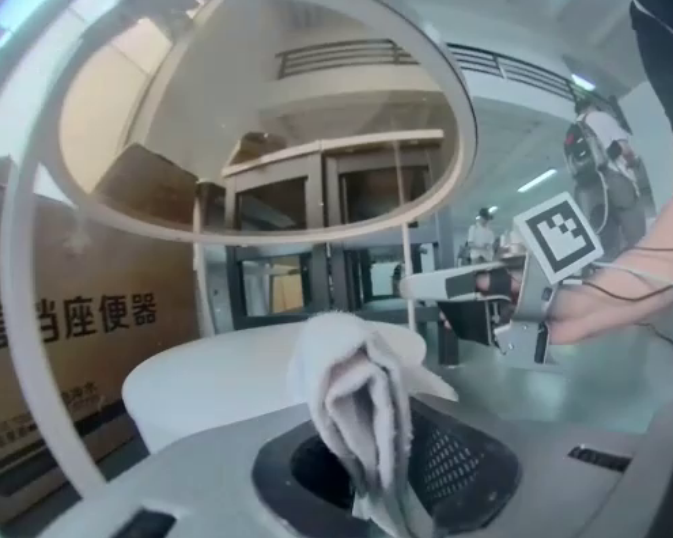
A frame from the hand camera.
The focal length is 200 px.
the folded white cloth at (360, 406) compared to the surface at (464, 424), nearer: the surface at (464, 424)
